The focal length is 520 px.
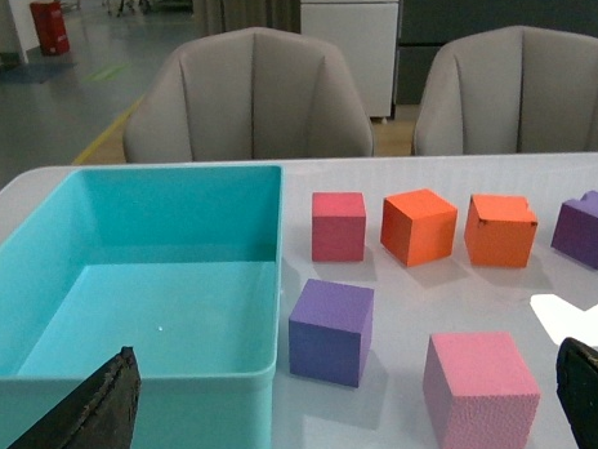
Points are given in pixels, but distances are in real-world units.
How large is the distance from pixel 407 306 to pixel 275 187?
19.5cm

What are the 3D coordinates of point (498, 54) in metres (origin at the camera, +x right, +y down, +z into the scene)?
(0.390, -0.332, 1.020)

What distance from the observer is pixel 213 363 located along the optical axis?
17.67 inches

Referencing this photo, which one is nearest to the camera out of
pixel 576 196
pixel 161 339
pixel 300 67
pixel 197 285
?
pixel 161 339

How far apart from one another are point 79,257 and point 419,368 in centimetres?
38.1

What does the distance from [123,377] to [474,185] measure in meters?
0.757

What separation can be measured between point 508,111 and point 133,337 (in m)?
0.865

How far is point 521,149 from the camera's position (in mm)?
1061

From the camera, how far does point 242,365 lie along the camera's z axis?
44.5 centimetres

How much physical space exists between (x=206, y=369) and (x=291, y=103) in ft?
2.248

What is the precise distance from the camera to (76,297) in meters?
0.535

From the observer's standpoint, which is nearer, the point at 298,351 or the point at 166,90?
the point at 298,351

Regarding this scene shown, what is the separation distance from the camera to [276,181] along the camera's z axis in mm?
579

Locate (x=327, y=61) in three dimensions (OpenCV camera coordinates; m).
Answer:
(0.055, -0.312, 0.994)

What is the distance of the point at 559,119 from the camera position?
1020mm

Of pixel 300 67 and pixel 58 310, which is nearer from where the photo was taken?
pixel 58 310

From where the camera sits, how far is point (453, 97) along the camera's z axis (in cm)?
99.2

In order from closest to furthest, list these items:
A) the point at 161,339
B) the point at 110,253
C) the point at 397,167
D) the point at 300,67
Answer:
the point at 161,339 < the point at 110,253 < the point at 397,167 < the point at 300,67

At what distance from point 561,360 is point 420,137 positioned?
897mm

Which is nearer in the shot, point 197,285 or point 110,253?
point 197,285

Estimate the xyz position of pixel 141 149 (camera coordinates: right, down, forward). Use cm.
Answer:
(-30.1, -14.3, 97.6)

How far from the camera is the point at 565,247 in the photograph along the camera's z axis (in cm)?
58.9

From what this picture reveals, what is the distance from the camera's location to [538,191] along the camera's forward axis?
0.754 metres
